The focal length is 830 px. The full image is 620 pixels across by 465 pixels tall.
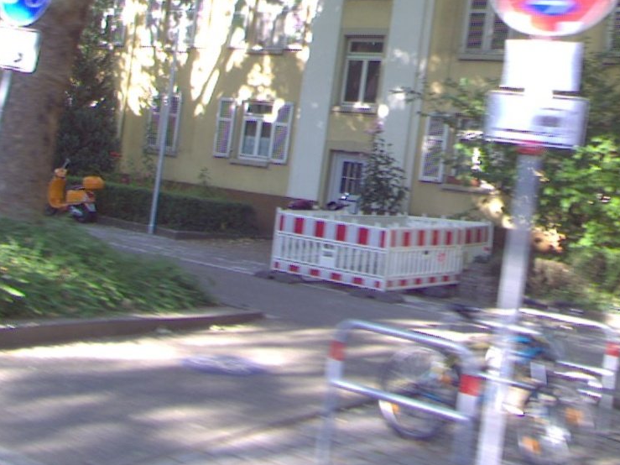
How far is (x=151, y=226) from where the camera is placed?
62.4 ft

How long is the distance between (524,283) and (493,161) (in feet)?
9.77

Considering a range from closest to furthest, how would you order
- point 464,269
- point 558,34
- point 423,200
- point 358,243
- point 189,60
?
point 558,34 < point 358,243 < point 464,269 < point 423,200 < point 189,60

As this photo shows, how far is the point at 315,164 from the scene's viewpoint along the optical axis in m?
21.2

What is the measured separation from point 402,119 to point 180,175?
7.58 metres

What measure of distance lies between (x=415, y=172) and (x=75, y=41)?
38.6 ft

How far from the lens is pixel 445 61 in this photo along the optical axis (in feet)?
63.0

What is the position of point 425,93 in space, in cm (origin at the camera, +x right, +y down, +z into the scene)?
(278, -317, 1943)

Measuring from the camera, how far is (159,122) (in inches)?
975

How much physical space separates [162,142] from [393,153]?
8.04 metres

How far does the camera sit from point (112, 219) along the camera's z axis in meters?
20.0

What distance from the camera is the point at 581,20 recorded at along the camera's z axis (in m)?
3.59

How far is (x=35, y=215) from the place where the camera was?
8860 mm

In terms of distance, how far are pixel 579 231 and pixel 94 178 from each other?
442 inches

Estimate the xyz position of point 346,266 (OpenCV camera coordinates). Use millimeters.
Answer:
(704, 602, 15286)

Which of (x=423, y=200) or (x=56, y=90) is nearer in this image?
(x=56, y=90)

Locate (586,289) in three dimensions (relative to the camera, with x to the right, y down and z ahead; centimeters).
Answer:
(451, 89, 1306)

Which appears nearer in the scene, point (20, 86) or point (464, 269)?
point (20, 86)

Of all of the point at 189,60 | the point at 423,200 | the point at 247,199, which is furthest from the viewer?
the point at 189,60

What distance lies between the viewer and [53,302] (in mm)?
7611

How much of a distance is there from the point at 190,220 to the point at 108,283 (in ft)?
36.0

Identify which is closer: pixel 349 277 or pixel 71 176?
pixel 349 277

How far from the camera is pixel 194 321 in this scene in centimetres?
851
